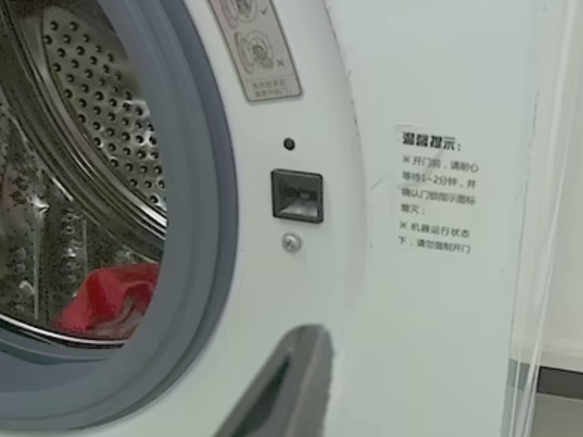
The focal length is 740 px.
Prompt: The spot at (118, 434) and the spot at (358, 169): which one is nearer to the camera? Use a full sentence.
Response: Comparing the spot at (118, 434) and the spot at (358, 169), the smaller distance from the camera belongs to the spot at (358, 169).

Prompt: The spot at (152, 2) and the spot at (421, 21): which one is nearer to the camera? Use a full sentence.
Response: Comparing the spot at (152, 2) and the spot at (421, 21), the smaller distance from the camera belongs to the spot at (421, 21).

Prompt: How far from the camera would you say the spot at (372, 38) is? (Unit: centimetres) Tell me briefly.
Response: The camera depth at the spot at (372, 38) is 26.9 cm.

Prompt: Looking at this photo, what's the depth of the spot at (510, 115)? (Unit: centimetres) Use a full sentence.
Response: The camera is separated from the spot at (510, 115) by 25.8 cm.

Prompt: Is the spot at (333, 27) nearer than 10 cm to the camera or not?
Response: no

Prompt: How far apart are the spot at (333, 27) and the spot at (118, 434) in real space, point to point? (Unit: centimetres) Use a full sentence.
Response: distance from the spot at (333, 27) to the spot at (118, 434) is roughly 26.7 cm

